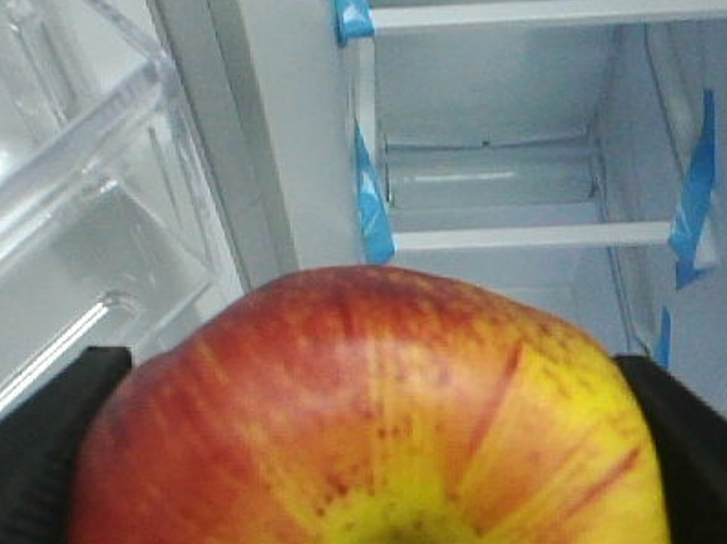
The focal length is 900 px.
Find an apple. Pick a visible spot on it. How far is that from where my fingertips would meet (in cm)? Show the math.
Where the fingertips would meet: at (371, 413), depth ≈ 12.0 cm
Apple: at (380, 462), depth ≈ 8.5 cm
Forward = object depth - fingertip depth = 8.5 - 12.0 = -3.5 cm
Right of the fingertips ≈ 0.1 cm
Down from the fingertips ≈ -0.4 cm
Straight-line distance = √(forward² + right² + down²) = √((-3.5)² + 0.1² + (-0.4)²) = 3.5 cm
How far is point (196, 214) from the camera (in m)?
0.221
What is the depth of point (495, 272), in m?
1.161
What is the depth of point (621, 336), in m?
0.985
